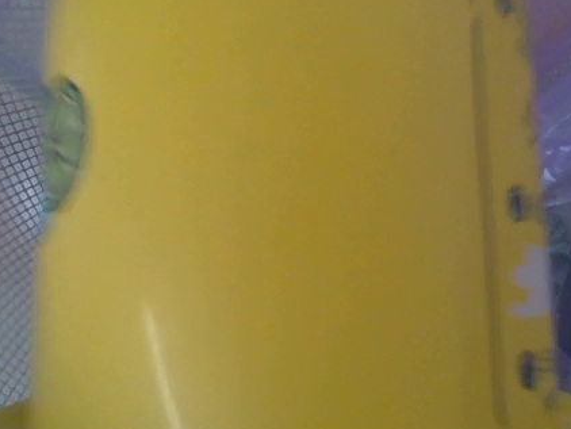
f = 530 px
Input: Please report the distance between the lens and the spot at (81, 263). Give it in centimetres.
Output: 6.1 centimetres.
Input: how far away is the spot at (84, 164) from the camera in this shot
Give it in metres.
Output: 0.061 metres.
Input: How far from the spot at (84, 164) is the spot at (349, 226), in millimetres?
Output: 32 millimetres.
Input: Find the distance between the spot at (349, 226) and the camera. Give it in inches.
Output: 2.2 inches.
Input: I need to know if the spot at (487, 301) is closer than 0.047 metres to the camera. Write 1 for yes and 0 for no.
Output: 0
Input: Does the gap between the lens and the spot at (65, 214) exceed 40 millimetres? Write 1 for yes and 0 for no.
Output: 1
